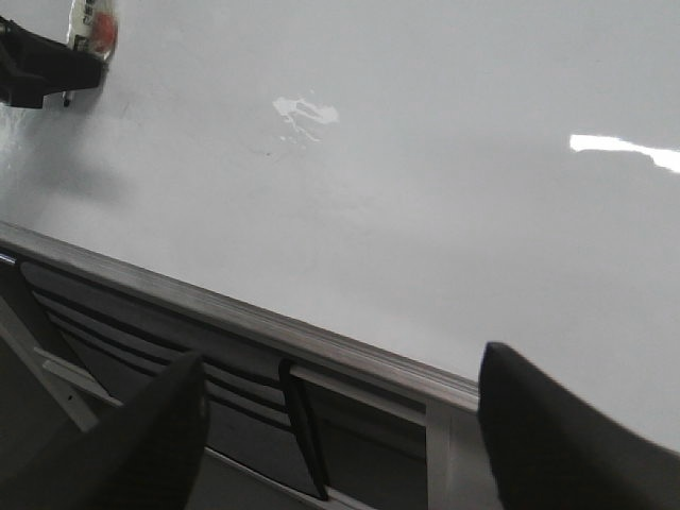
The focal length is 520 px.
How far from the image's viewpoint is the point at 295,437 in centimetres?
55.9

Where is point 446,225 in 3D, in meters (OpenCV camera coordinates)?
(0.061, -0.011, 0.310)

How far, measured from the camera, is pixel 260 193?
1.211ft

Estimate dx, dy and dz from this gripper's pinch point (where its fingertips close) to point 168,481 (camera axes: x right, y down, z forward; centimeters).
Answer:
(-2.9, 0.7, -3.1)

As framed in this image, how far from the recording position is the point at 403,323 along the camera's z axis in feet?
1.097

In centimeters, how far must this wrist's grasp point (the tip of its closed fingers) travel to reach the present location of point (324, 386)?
37.1

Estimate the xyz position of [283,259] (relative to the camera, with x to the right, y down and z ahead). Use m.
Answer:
(-0.044, 0.011, 0.370)

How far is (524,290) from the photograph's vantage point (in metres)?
0.296

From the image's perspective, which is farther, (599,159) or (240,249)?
(240,249)

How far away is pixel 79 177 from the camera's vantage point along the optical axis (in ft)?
1.468

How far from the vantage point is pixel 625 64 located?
25.4 centimetres

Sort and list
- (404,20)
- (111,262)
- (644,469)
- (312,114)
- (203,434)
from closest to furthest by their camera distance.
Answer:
(644,469) → (203,434) → (404,20) → (312,114) → (111,262)

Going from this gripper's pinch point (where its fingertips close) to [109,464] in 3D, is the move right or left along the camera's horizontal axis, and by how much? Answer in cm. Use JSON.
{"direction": "left", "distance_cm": 3.2}

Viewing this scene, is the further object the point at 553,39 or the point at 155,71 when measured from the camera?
the point at 155,71

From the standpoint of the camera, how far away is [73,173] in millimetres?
449

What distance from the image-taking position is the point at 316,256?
1.170ft

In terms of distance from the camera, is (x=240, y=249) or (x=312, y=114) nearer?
(x=312, y=114)

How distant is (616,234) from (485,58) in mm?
116

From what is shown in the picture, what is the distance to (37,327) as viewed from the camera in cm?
83.2

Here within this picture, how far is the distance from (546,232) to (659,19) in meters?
0.113

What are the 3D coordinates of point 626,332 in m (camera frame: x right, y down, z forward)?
(0.148, 0.046, 0.276)

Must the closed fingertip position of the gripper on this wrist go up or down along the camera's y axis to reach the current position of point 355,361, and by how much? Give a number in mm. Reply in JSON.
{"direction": "down", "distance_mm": 47}

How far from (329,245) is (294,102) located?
9.8 centimetres

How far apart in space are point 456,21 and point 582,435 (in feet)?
0.851

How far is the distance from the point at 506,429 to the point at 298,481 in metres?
0.628

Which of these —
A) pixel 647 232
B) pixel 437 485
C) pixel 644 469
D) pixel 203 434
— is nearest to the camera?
pixel 644 469

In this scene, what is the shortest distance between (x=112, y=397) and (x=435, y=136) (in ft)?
2.529
